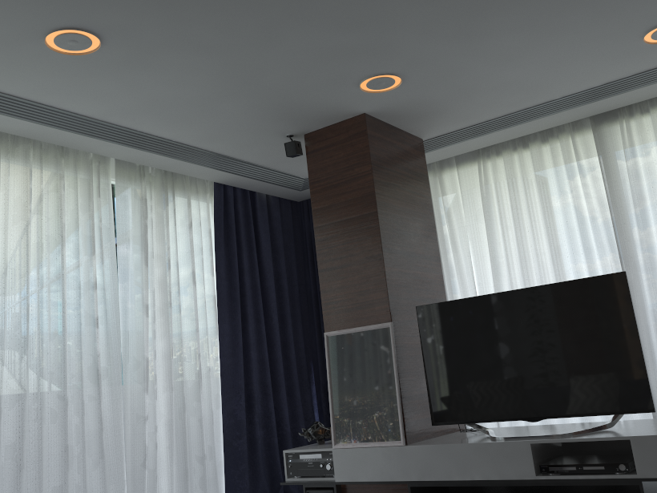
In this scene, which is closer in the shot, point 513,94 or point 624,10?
point 624,10

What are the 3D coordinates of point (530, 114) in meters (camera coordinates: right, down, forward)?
(1.40, -0.92, 4.89)

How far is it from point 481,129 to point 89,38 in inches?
114

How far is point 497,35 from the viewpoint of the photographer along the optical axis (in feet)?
12.0

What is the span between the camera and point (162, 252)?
16.8 feet

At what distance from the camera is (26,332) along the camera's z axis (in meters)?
4.11

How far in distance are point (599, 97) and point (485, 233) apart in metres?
1.41

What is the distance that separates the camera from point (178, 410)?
501 centimetres

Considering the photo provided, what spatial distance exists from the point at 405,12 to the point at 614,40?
1340 millimetres

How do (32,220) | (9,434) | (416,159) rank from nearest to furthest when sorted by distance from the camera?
(9,434)
(32,220)
(416,159)

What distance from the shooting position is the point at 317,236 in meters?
4.65

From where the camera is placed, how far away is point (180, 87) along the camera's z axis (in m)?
3.86

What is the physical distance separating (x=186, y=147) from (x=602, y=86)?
2.77m

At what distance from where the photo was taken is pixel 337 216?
4577 millimetres

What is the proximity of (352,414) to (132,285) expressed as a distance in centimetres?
176

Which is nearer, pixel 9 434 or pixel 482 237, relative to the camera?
pixel 9 434

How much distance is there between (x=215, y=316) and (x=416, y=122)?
2.11 m

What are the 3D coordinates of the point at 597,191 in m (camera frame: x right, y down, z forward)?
(1.93, -0.39, 5.11)

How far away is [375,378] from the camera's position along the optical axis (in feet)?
14.0

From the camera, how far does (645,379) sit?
141 inches

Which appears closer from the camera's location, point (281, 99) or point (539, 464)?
point (539, 464)

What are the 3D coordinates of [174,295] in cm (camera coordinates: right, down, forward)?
(-113, 35, 517)

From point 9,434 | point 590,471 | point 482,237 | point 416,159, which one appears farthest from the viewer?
point 482,237
